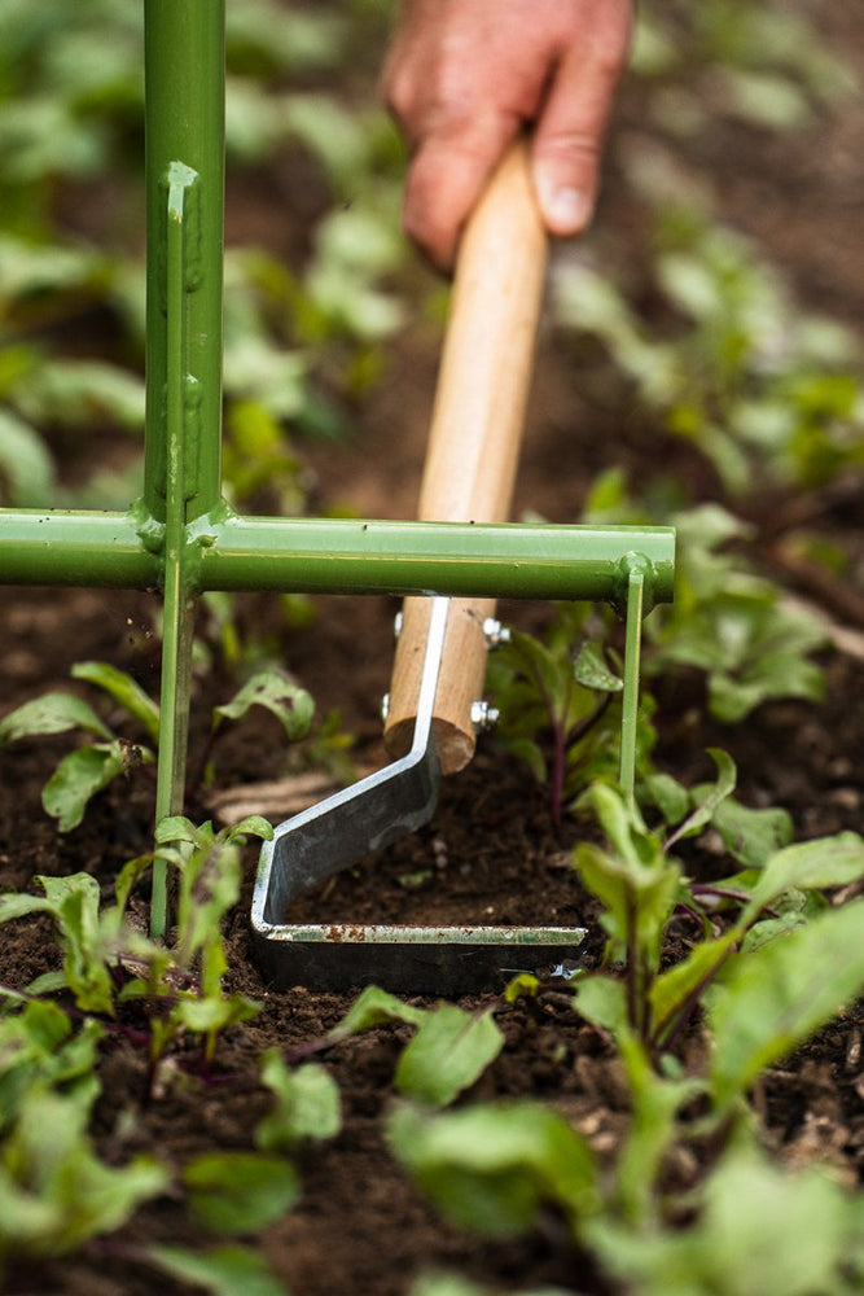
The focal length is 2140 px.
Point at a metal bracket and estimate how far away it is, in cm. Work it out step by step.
Location: (356, 840)
Endpoints: (415, 992), (434, 603)
Size in pixels = sqrt((434 - 415)^2 + (992 - 603)^2) = 389 px
Physical size ≈ 11.9 cm
Distance = focal length * physical size / size in pixels = 2140 * 11.9 / 389 = 65.5 cm
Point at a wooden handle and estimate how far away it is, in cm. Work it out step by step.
Location: (473, 442)
Endpoints: (442, 769), (520, 141)
Size in pixels = sqrt((520 - 442)^2 + (769 - 141)^2) = 633 px
Physical size ≈ 22.8 cm
Distance = focal length * physical size / size in pixels = 2140 * 22.8 / 633 = 77.1 cm
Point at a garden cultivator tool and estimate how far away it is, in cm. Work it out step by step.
Location: (454, 642)
Endpoints: (389, 985), (525, 149)
Size in pixels = sqrt((525 - 389)^2 + (985 - 149)^2) = 847 px
Physical size ≈ 27.4 cm
Distance = focal length * physical size / size in pixels = 2140 * 27.4 / 847 = 69.2 cm
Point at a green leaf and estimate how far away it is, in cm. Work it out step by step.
Location: (496, 1164)
Endpoints: (390, 1143), (595, 1185)
Size in pixels = sqrt((595 - 390)^2 + (1185 - 1143)^2) = 209 px
Physical size ≈ 5.2 cm
Distance = focal length * physical size / size in pixels = 2140 * 5.2 / 209 = 53.2 cm
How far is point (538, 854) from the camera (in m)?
0.73
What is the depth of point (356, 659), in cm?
88.0
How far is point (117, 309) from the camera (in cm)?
110.7
